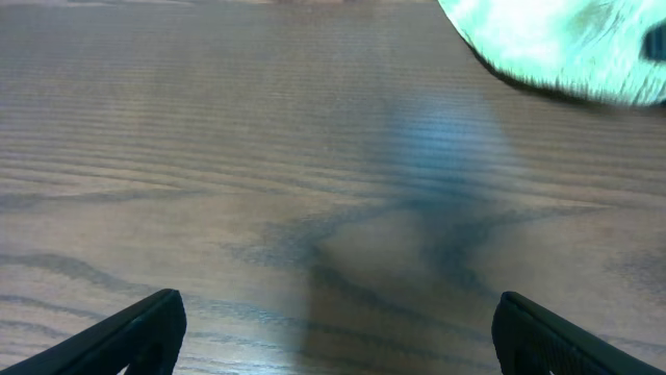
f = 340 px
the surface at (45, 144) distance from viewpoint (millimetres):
247
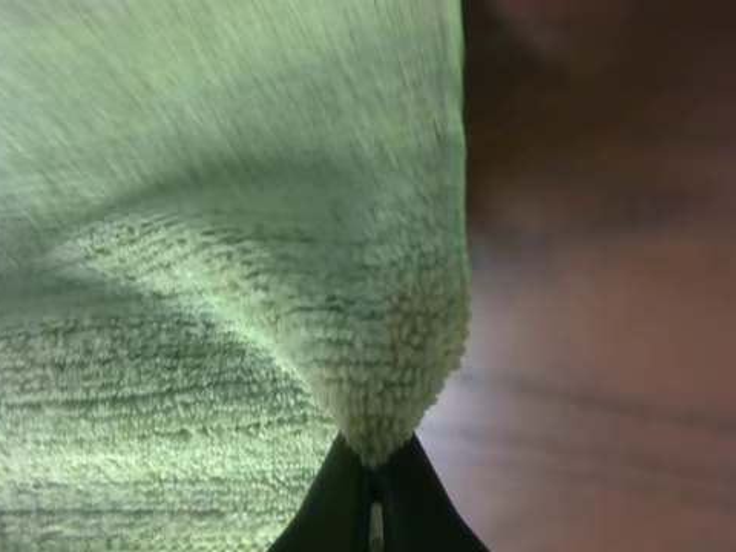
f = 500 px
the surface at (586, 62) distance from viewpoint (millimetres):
117
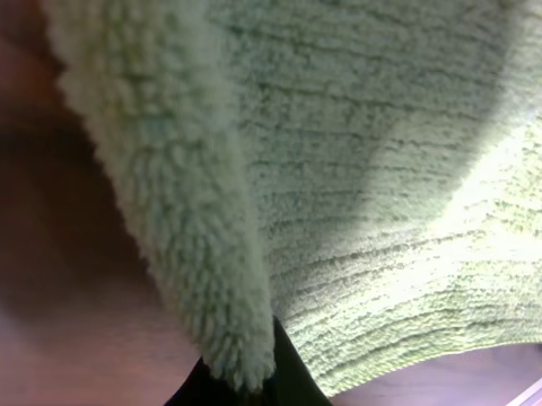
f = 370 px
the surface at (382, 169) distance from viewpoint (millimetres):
91
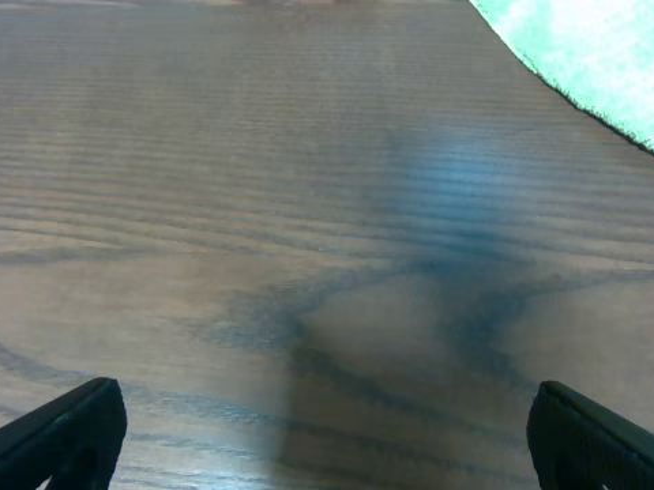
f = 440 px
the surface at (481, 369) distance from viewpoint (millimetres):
187
